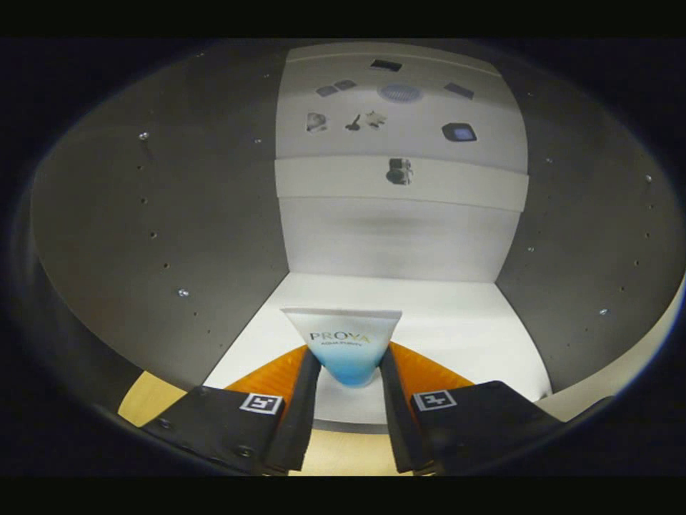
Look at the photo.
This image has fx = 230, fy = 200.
The white floor near (456, 322) from pixel (249, 206), distance? roughly 30.2 cm
Distance from camera to pixel (151, 297): does it exceed 30 cm? no
The white floor near (456, 322) — depth? roughly 25.7 cm
I'd like the distance from the camera to pixel (513, 266). roughly 28.7 cm
Camera-to-pixel (429, 146) range? roughly 26.2 cm
How much greater is the camera distance to pixel (249, 206) than to pixel (269, 417)? roughly 20.0 cm
Next: depth of pixel (233, 366) minus depth of pixel (338, 415). roughly 4.9 cm
